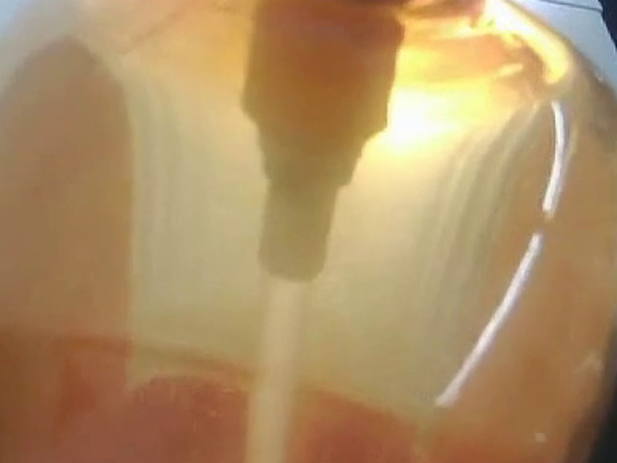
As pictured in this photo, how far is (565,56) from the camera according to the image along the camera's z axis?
1.922ft

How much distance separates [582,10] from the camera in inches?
28.44

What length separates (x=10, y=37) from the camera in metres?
0.503

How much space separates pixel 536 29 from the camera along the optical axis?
2.040 ft
